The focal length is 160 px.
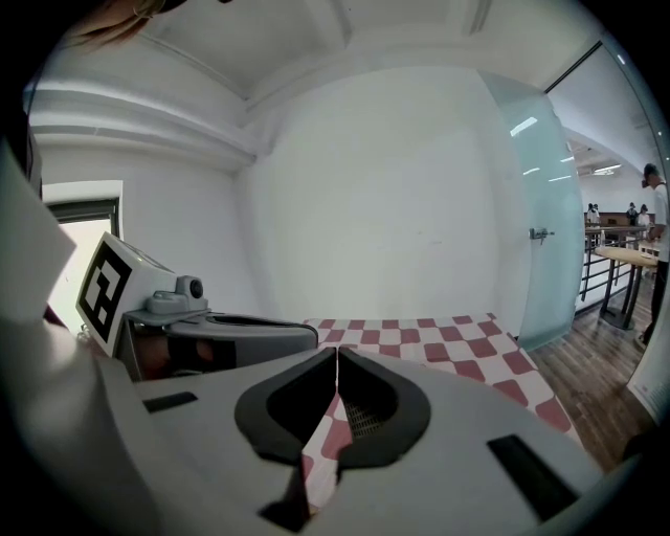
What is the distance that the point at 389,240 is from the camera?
1.06 metres

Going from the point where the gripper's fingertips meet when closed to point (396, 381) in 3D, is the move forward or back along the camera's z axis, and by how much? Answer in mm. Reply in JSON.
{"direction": "back", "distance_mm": 49}

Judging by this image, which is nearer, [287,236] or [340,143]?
[340,143]

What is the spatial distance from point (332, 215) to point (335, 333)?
0.84 meters

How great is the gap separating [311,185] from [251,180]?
65.3 cm

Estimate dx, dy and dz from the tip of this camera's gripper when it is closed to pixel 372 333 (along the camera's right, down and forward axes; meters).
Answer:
(0.136, 0.188, 0.450)

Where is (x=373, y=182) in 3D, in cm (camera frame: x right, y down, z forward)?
(24.6, -59.3, 99.6)

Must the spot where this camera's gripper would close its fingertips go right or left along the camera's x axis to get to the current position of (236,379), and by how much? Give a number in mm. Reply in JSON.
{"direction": "left", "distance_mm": 39}

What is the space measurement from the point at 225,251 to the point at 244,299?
1.583 feet

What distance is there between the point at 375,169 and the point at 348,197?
27.5cm

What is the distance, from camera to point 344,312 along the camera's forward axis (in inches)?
50.31

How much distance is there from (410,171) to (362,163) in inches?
13.13

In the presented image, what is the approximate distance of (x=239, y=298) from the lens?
1322 millimetres

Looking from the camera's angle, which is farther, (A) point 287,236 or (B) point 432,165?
(A) point 287,236

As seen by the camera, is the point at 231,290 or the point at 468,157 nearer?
the point at 468,157

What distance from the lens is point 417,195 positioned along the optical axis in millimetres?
935

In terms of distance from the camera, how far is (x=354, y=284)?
1.20 metres

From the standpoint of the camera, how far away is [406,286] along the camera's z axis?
1.09 m

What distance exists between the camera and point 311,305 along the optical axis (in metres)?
1.36

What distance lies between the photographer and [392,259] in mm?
1084

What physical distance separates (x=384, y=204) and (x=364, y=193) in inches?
6.30

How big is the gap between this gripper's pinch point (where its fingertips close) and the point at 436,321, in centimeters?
58.8

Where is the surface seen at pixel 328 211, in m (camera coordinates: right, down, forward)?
(-0.069, -0.423, 1.136)

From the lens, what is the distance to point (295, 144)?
3.533 ft

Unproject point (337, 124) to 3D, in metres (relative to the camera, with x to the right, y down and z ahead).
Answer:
(0.001, -1.094, 0.949)
